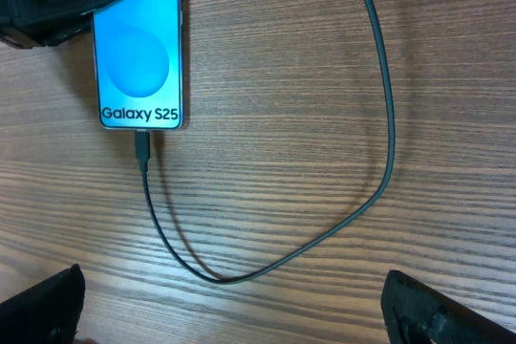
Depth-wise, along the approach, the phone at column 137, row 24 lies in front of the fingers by 183 mm.
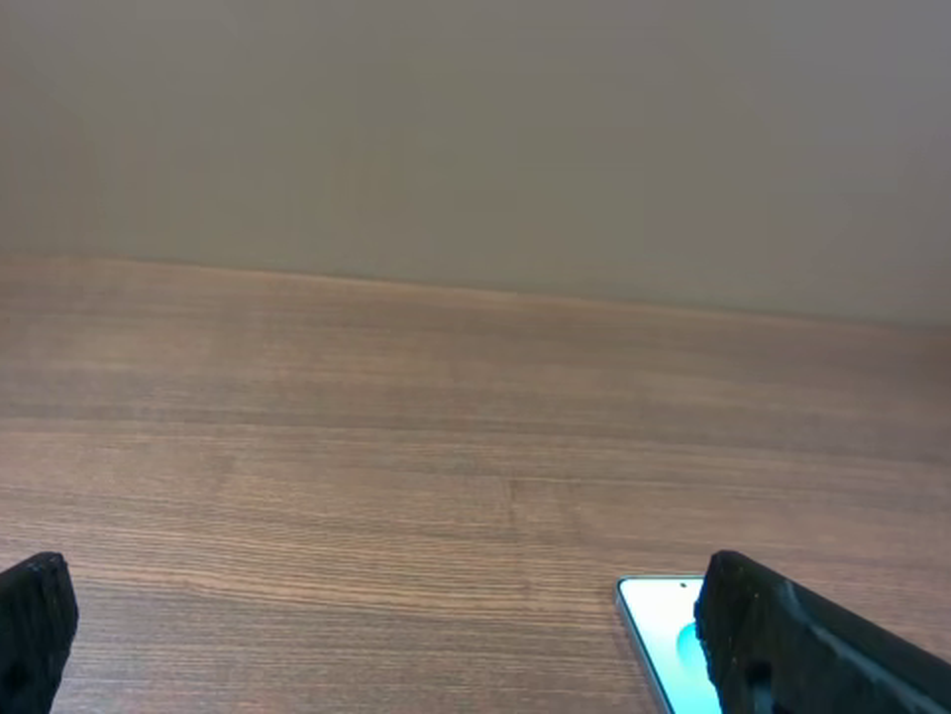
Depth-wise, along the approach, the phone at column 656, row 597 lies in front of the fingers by 161 mm.
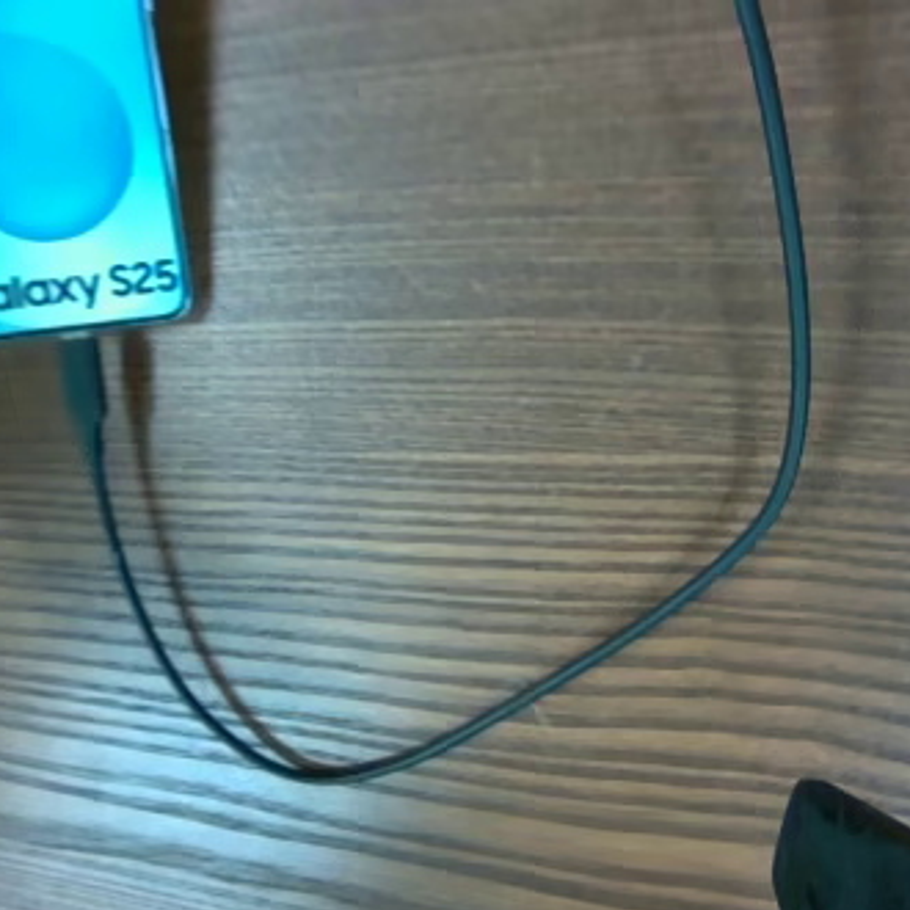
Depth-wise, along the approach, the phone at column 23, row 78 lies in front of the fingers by 180 mm.
